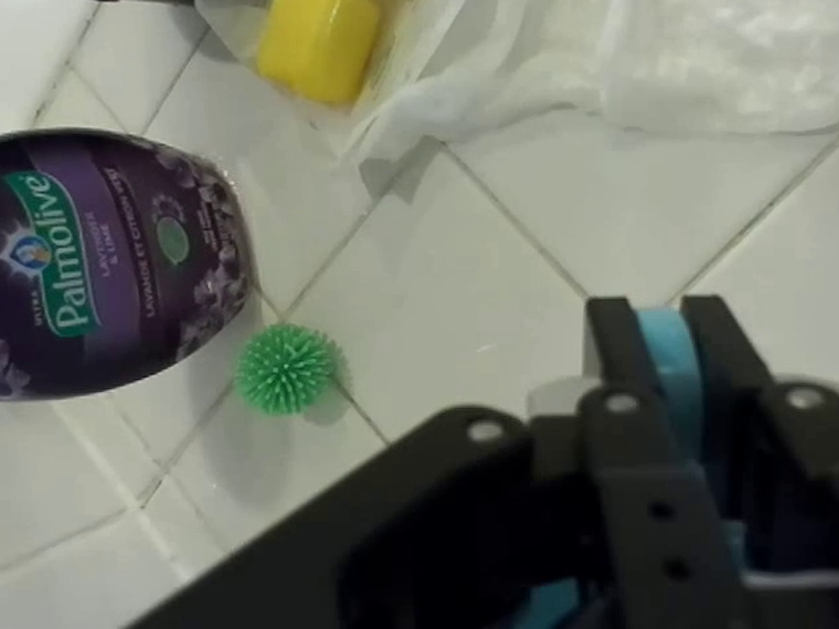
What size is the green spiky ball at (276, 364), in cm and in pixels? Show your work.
True span ~ 3.8 cm
Opposite edges: (243, 348), (327, 390)
Span in the image = sqrt((327 - 243)**2 + (390 - 348)**2) = 94 px
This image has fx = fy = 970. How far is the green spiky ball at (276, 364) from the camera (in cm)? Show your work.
Distance = focal length * true span / span in the image = 970 * 3.8 / 94 = 39.2 cm
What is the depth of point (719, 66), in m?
0.32
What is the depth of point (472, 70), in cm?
34.9
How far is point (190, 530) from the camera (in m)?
0.47
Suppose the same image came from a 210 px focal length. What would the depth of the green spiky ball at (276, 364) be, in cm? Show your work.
Distance = focal length * true span / span in the image = 210 * 3.8 / 94 = 8.5 cm
